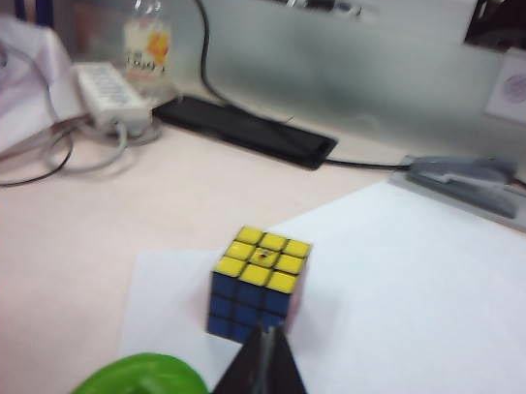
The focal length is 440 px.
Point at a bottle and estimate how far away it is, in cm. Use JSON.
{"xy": [148, 28], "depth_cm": 60.7}
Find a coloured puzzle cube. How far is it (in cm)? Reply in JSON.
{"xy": [258, 277], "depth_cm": 29.6}
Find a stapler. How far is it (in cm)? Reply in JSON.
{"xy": [473, 185], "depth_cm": 54.5}
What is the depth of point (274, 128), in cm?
63.9
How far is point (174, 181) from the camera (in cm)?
48.5
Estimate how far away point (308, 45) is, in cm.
65.2
